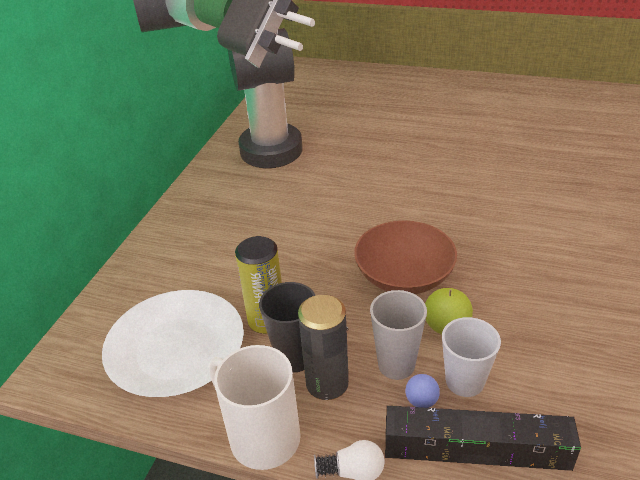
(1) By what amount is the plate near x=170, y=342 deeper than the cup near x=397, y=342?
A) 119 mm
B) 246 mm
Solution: A) 119 mm
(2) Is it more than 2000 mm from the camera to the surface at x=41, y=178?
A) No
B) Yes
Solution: A) No
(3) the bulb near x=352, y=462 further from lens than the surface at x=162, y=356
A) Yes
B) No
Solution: B) No
